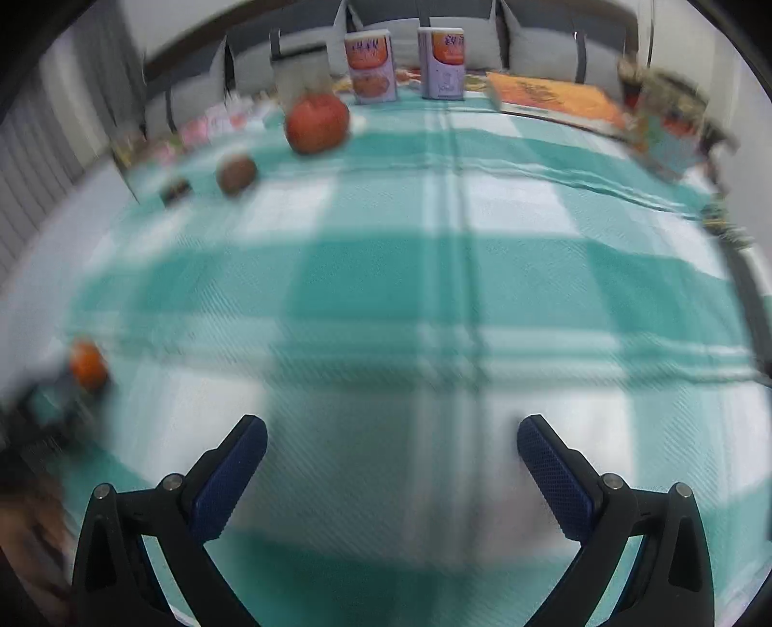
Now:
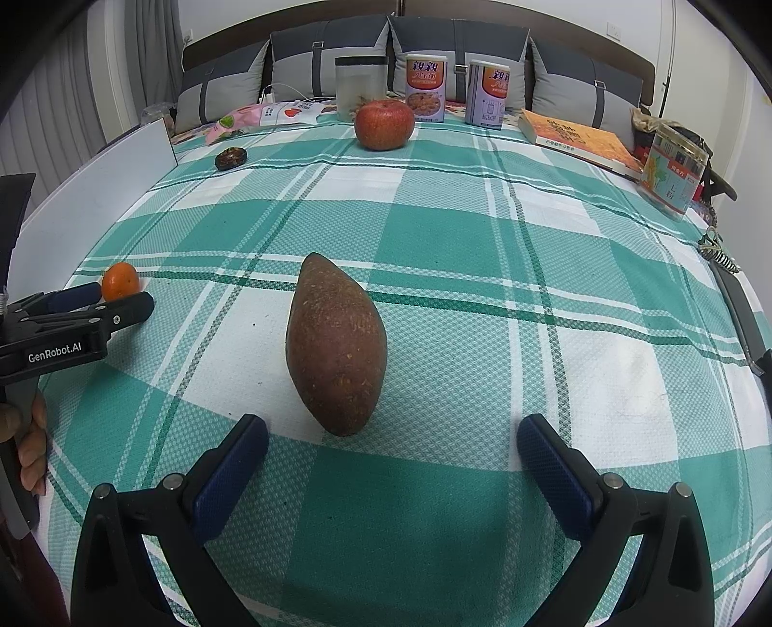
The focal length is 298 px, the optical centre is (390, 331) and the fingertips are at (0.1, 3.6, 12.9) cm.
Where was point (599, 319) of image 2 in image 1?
[550, 366]
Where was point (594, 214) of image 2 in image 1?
[567, 200]
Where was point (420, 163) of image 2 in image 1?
[355, 163]
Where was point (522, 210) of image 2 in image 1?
[468, 210]
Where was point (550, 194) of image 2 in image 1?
[510, 180]
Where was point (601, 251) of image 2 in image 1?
[571, 256]
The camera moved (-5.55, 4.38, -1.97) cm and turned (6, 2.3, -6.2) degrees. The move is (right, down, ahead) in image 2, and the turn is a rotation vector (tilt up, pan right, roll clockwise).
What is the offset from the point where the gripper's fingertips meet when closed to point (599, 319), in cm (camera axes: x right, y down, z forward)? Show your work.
Same point in image 1: (550, 366)
Lens distortion: too large to triangulate
Depth ≈ 14.2 cm
Right of the camera ≈ 12.2 cm
Down from the camera ≈ -0.7 cm
Offset = (right, down, depth) − fingertips = (12.2, -0.7, 14.2) − (0.1, 3.6, 12.9) = (12.1, -4.3, 1.3) cm
Would closing now pinch that exact spot? no
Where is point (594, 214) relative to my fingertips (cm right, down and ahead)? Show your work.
Same point in image 1: (567, 200)
Lens distortion: too large to triangulate
Depth ≈ 21.7 cm
Right of the camera ≈ 19.3 cm
Down from the camera ≈ -11.1 cm
Offset = (right, down, depth) − fingertips = (19.3, -11.1, 21.7) − (0.1, 3.6, 12.9) = (19.2, -14.7, 8.8) cm
Would closing now pinch that exact spot? no
